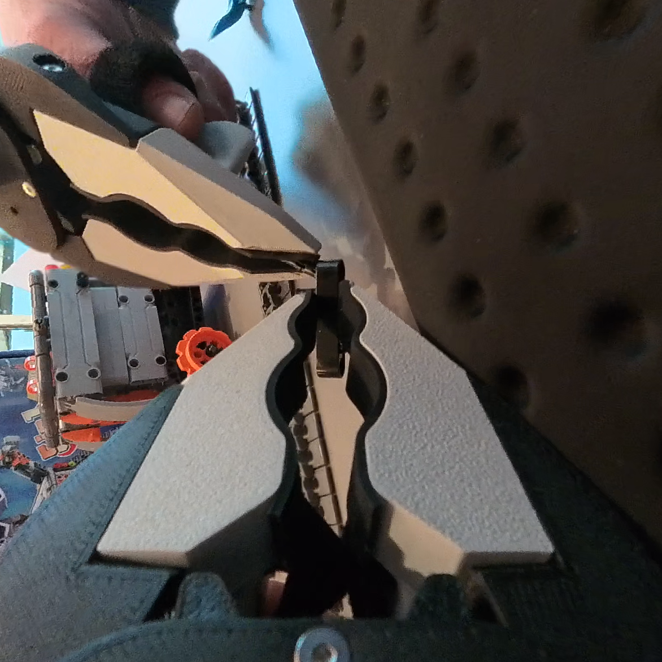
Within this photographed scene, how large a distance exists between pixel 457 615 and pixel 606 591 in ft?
0.067

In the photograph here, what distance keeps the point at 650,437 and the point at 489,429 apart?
24mm

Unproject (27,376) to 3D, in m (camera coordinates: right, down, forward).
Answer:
(-0.304, 0.047, 0.453)

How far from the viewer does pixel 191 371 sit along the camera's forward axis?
10.95 inches

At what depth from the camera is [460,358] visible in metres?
0.103

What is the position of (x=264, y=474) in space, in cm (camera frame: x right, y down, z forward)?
(-1.1, 2.4, 7.4)

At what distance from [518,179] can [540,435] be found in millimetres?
48

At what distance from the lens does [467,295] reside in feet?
0.329

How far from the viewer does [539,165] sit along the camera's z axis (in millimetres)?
84

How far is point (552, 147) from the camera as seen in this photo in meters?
0.082

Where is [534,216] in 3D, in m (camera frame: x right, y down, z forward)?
(0.038, -0.021, 0.085)

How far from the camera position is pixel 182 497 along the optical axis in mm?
70

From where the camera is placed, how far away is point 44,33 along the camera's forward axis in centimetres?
16.9

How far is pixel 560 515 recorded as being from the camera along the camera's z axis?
0.068m

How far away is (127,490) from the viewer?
71 millimetres

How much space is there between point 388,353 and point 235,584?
56mm

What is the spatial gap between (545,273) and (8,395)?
1.666ft

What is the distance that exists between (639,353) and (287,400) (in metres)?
0.068
